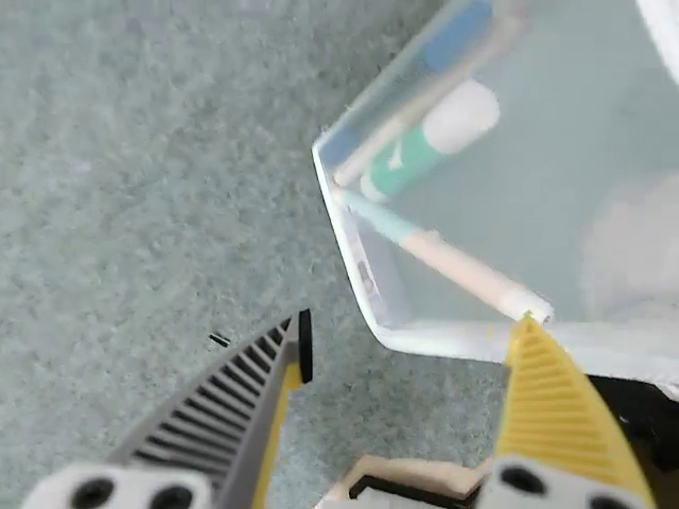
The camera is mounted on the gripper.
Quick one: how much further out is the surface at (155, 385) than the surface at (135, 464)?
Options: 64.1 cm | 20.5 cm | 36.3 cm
20.5 cm
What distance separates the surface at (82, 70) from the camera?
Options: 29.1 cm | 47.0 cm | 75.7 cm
29.1 cm
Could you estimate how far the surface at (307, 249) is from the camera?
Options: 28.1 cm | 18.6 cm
28.1 cm
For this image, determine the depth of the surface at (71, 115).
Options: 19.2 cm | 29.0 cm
29.0 cm
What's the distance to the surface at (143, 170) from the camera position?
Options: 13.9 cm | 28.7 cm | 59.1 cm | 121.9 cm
28.7 cm
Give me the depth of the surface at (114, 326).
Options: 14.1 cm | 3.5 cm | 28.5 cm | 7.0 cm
28.5 cm
